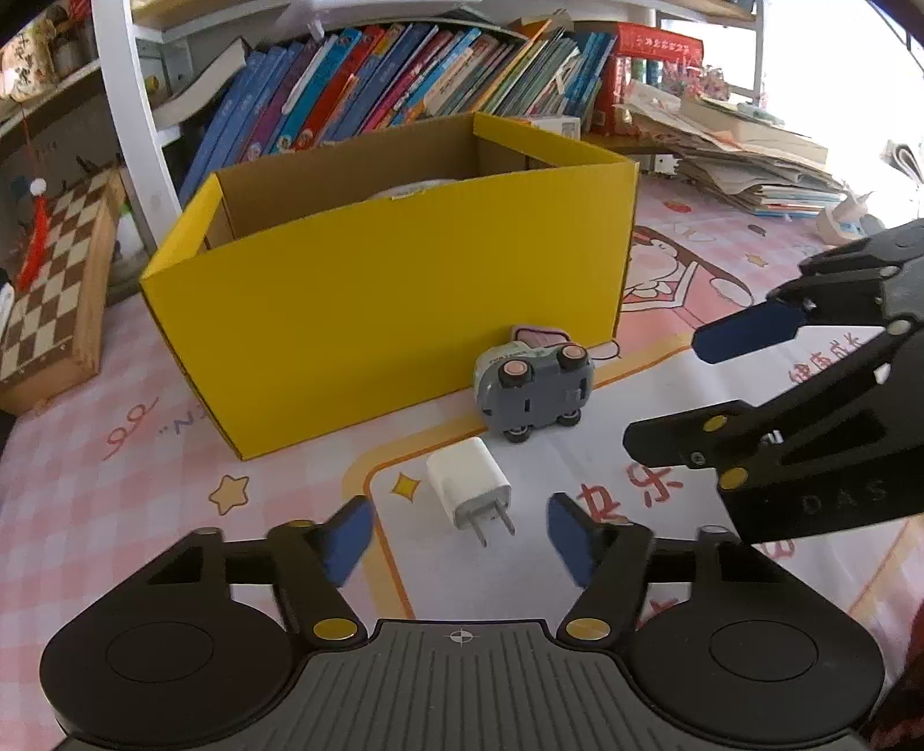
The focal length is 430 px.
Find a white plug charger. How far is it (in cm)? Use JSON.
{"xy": [471, 489], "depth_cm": 17.0}
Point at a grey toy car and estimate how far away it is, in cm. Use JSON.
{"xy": [535, 385], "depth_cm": 19.8}
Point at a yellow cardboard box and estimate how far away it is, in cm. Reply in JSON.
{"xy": [399, 301], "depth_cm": 18.7}
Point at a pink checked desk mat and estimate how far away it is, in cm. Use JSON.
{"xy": [116, 463], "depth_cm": 21.9}
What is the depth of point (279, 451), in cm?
22.0
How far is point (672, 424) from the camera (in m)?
0.125
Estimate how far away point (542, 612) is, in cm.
15.4
